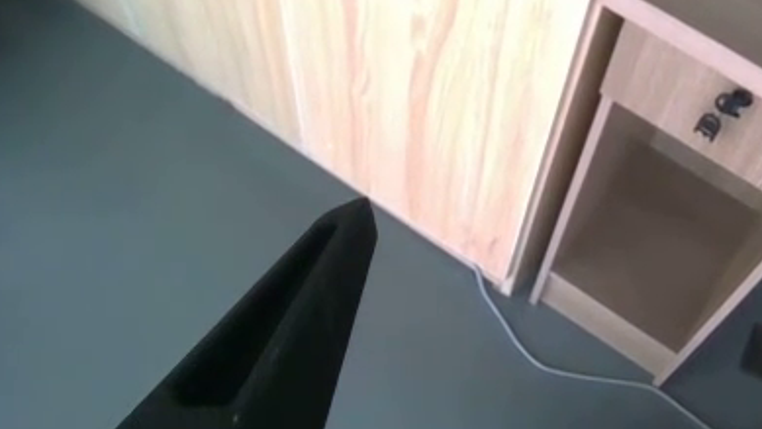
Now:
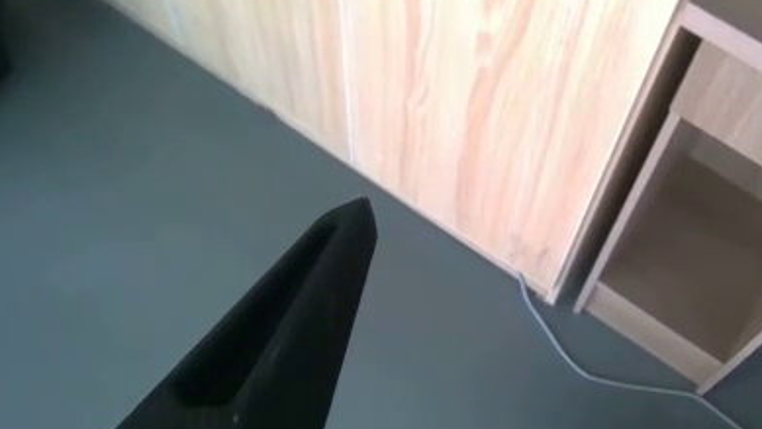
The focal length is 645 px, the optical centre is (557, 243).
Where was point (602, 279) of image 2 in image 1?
[554, 268]
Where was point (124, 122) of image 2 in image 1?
[78, 113]
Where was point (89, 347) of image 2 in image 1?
[32, 337]
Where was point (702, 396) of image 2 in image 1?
[658, 387]
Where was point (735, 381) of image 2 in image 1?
[694, 372]
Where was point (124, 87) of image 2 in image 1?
[80, 78]
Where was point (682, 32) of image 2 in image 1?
[605, 11]
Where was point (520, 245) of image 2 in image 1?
[470, 235]
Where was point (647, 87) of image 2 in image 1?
[575, 68]
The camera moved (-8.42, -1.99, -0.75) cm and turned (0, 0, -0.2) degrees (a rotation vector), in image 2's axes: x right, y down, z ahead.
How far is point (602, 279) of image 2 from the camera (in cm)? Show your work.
Match in image 1: (554, 268)
Lens distortion: small
Without the rotation = (554, 268) rotated by (0, 0, 0.2) degrees = (554, 268)
Shift in x = 554 - 602 = -48 px
Pixels from centre = 554 - 557 = -3 px
Depth = (focal length * move right - pixels from centre * move ahead) / shift = (645 * (-8.42) - (-3) * (-0.75)) / (-48) = (-5430.9 - 2.25) / (-48) = -5433.15 / (-48) = 113.2 cm
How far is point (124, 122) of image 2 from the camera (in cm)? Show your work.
Match in image 1: (78, 113)
Lens distortion: small
Without the rotation = (78, 113) rotated by (0, 0, 0.2) degrees = (78, 111)
Shift in x = 78 - 124 = -46 px
Pixels from centre = 78 - 557 = -479 px
Depth = (focal length * move right - pixels from centre * move ahead) / shift = (645 * (-8.42) - (-479) * (-0.75)) / (-46) = (-5430.9 - 359.25) / (-46) = -5790.15 / (-46) = 125.9 cm
